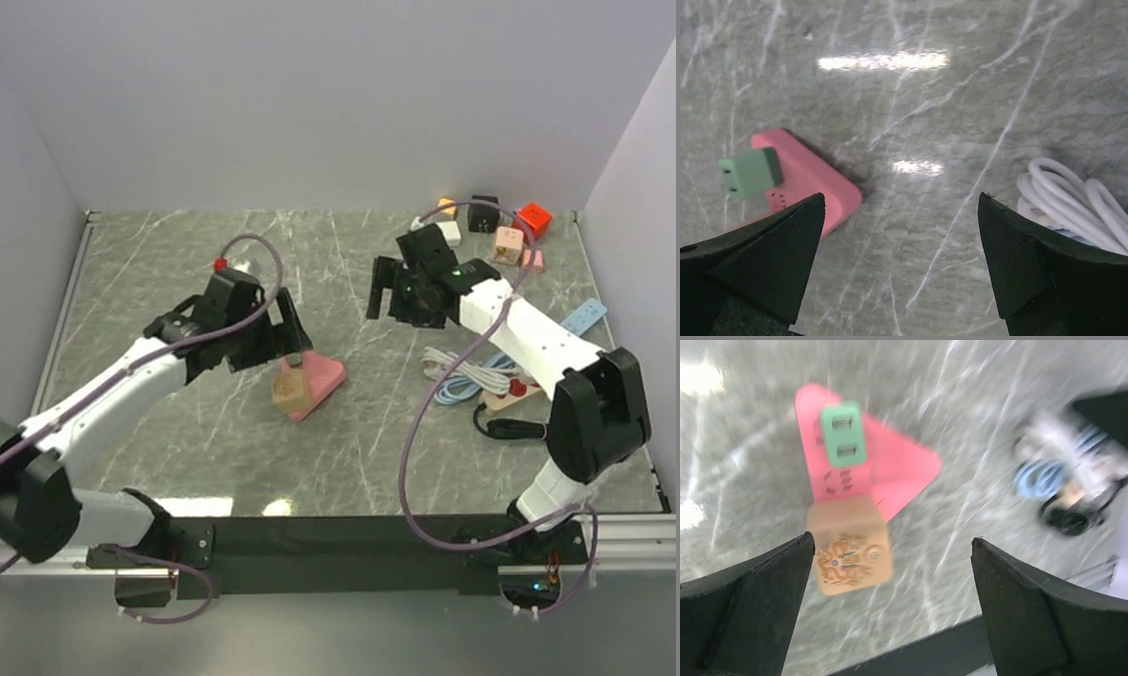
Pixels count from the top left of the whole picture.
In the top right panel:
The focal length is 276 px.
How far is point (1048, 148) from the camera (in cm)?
23.6
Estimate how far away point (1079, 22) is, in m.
0.20
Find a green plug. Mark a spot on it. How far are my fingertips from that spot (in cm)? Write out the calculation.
Where the fingertips would meet: at (899, 201), depth ≈ 14.9 cm
Green plug: at (750, 170), depth ≈ 25.4 cm
Ahead = object depth − fingertip depth = 25.4 − 14.9 = 10.5 cm
Right of the fingertips ≈ -14.3 cm
Down from the fingertips ≈ -1.4 cm
Total distance = √(ahead² + right² + down²) = √(10.5² + (-14.3)² + (-1.4)²) = 17.8 cm
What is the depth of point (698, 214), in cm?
40.4
